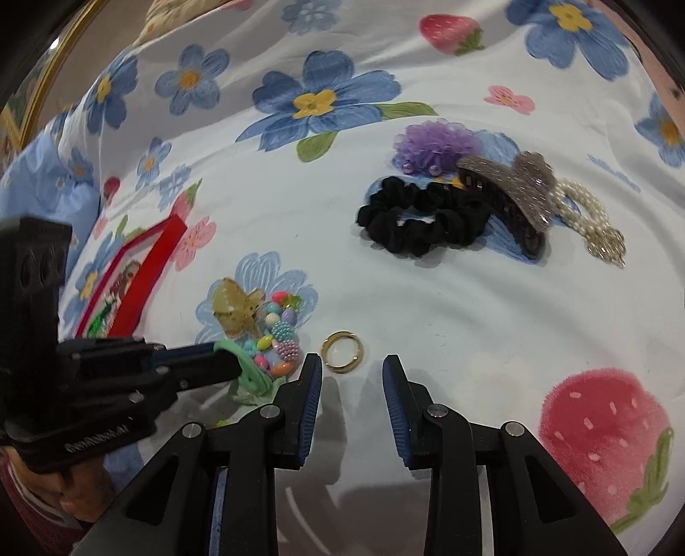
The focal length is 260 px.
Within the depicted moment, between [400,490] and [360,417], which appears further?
[360,417]

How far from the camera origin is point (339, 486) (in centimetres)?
10.1

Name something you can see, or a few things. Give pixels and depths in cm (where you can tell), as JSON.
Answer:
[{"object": "red box", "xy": [141, 274], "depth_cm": 23.8}, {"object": "gold ring", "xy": [341, 345]}]

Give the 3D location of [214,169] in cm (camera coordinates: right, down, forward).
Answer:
(-21.6, -20.1, 35.2)

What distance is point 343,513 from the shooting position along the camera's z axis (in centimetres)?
9.2

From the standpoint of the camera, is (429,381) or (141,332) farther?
(141,332)

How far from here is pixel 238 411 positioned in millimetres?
139

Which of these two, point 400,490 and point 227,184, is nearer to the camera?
point 400,490

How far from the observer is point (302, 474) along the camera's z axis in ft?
0.356

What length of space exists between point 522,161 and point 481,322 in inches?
4.87

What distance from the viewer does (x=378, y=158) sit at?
0.241 m

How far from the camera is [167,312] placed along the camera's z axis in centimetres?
21.7

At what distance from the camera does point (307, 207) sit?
0.225 metres

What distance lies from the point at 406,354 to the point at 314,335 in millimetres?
56

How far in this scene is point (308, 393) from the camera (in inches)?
3.60

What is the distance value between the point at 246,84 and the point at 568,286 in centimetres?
56.9

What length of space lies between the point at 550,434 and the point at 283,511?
0.136 meters

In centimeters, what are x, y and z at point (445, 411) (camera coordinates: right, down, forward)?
(3.2, 3.9, 7.6)
